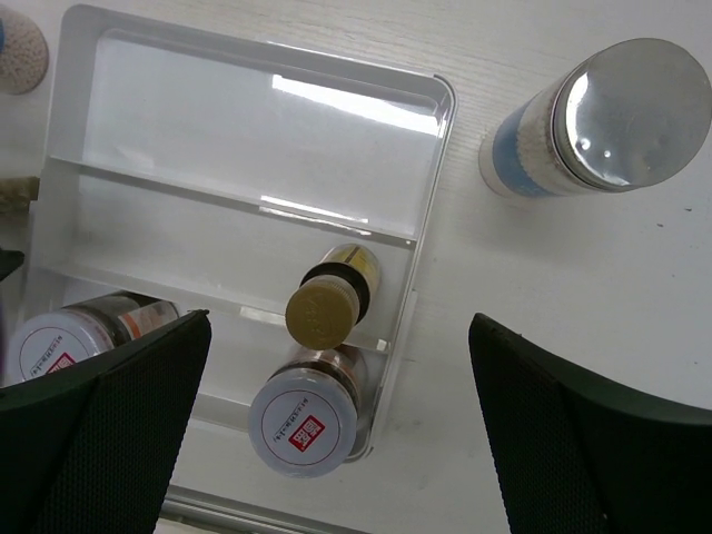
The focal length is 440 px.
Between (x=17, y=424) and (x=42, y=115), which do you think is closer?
(x=17, y=424)

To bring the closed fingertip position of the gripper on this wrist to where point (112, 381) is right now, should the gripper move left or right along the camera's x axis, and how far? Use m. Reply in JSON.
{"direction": "left", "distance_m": 0.046}

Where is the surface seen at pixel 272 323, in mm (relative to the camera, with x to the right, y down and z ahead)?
(-65, 38, 336)

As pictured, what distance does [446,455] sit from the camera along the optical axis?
1.154 ft

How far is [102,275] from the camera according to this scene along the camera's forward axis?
0.338 meters

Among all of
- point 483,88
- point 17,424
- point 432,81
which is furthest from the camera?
point 483,88

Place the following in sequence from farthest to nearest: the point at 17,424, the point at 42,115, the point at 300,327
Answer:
the point at 42,115, the point at 300,327, the point at 17,424

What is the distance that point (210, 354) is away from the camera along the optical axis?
344mm

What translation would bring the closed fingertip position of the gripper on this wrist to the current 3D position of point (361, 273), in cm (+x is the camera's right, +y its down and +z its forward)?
(0.9, -1.7, 7.7)

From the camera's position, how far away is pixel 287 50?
0.287 meters

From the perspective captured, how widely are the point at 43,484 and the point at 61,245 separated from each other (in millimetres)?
315

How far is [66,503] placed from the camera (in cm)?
7.8

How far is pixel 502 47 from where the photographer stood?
305mm

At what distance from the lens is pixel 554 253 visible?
323 millimetres

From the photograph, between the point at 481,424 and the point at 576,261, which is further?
the point at 481,424

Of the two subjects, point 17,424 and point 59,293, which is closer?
point 17,424

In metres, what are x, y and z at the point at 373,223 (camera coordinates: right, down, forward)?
(0.012, -0.037, 0.322)

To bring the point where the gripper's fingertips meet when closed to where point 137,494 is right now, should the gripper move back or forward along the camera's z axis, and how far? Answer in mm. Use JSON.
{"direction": "back", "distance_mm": 47}

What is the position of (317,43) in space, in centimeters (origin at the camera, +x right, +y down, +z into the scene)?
(-2.8, -16.5, 31.2)

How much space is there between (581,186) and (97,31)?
338 mm

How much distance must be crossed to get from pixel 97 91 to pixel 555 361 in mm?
362

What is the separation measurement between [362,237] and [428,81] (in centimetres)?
11.5

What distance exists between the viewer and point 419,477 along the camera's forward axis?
35.6 centimetres

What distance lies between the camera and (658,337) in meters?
0.327

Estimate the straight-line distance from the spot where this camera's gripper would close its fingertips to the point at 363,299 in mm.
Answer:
70

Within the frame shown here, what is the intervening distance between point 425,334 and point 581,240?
5.30 inches

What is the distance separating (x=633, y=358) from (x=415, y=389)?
169 millimetres
